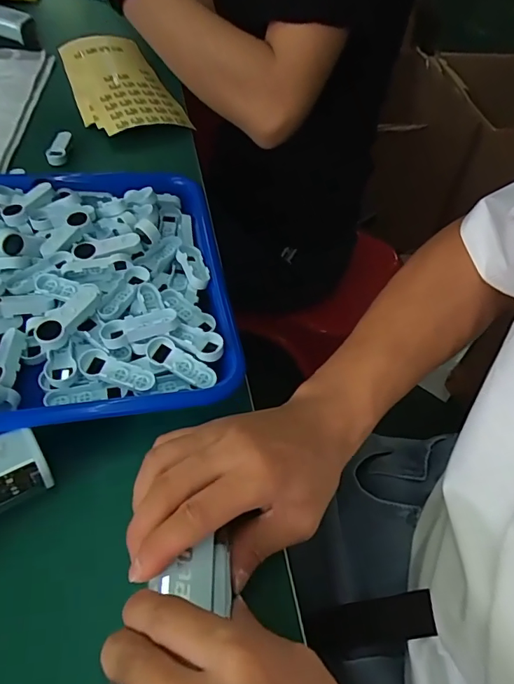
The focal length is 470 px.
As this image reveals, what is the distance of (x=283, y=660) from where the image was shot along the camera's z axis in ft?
0.55

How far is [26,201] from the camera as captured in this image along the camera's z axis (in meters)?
0.37

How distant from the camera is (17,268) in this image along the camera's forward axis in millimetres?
335

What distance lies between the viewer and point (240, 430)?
24.3 centimetres

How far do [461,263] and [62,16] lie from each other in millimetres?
730

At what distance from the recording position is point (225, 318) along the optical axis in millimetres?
323

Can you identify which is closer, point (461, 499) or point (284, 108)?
point (461, 499)

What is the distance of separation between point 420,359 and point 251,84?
10.82 inches

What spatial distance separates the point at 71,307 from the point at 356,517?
250 mm

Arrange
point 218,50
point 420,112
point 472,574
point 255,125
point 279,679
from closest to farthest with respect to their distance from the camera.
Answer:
point 279,679
point 472,574
point 218,50
point 255,125
point 420,112

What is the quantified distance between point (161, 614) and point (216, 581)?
51 mm

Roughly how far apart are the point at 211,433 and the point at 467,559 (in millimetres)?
156

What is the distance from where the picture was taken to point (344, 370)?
0.29 metres

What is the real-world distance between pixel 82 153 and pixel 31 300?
22.3 centimetres

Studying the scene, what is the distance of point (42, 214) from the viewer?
0.38 m

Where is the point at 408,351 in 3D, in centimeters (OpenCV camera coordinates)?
(9.8, 0.6, 30.1)

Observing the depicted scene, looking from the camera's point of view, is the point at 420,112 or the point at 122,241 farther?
the point at 420,112

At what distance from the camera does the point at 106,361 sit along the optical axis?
0.997 ft

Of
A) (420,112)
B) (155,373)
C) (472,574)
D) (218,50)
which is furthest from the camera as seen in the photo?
(420,112)

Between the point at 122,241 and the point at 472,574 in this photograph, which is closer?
the point at 472,574

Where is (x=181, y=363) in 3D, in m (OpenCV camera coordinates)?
(-0.050, 0.014, 0.308)

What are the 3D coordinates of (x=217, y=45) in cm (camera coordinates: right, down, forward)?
(-3.2, -24.3, 38.3)

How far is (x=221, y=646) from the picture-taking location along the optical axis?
164mm
